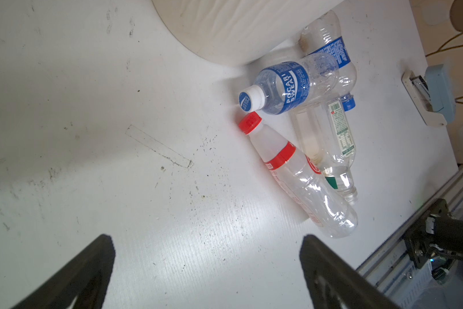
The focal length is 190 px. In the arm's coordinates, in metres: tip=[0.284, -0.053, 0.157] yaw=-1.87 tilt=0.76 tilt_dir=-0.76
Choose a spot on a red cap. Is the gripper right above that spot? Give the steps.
Red cap: pixel (251, 120)
Going straight down, the gripper lands at: (161, 206)
Error right in the image: about 0.109 m
Error up in the image: about 0.099 m
Image right, in the arm's axes = (cos(yaw), sin(yaw)) = (cos(-1.87), sin(-1.87)) = (-0.295, -0.956)
Image up, in the arm's axes = (-sin(yaw), cos(yaw)) = (0.956, -0.295)
Move = error right * image right + error up * image up = 0.109 * (-0.295, -0.956) + 0.099 * (0.956, -0.295) = (0.062, -0.133) m
Target = tip + move = (0.284, -0.053) + (0.062, -0.133) = (0.346, -0.186) m
Length of the move = sqrt(0.062^2 + (-0.133)^2) = 0.147 m
Lined up (within 0.02 m)? 0.147 >= 0.02, so no
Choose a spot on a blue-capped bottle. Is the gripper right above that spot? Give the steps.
Blue-capped bottle: pixel (291, 83)
Going straight down, the gripper lands at: (161, 206)
Error right in the image: about 0.146 m
Error up in the image: about 0.138 m
Image right, in the arm's axes = (cos(yaw), sin(yaw)) = (cos(-1.87), sin(-1.87)) = (-0.295, -0.956)
Image up, in the arm's axes = (-sin(yaw), cos(yaw)) = (0.956, -0.295)
Move = error right * image right + error up * image up = 0.146 * (-0.295, -0.956) + 0.138 * (0.956, -0.295) = (0.089, -0.180) m
Target = tip + move = (0.284, -0.053) + (0.089, -0.180) = (0.373, -0.233) m
Length of the move = sqrt(0.089^2 + (-0.180)^2) = 0.201 m
Lined up (within 0.02 m)? 0.201 >= 0.02, so no
